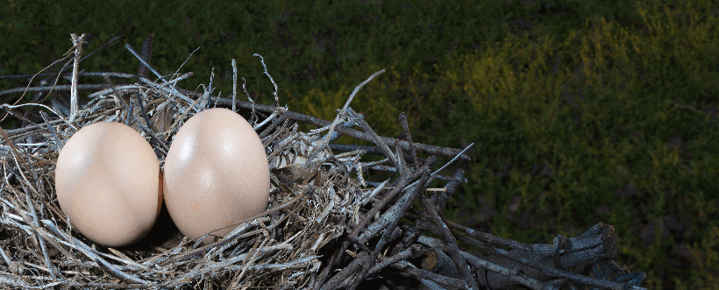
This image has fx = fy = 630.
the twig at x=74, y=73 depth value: 11.7 inches
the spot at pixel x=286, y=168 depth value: 11.5 inches
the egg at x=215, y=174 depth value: 9.9 inches
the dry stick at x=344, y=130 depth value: 11.7 inches
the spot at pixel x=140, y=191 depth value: 10.0 inches
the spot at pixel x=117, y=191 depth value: 9.9 inches
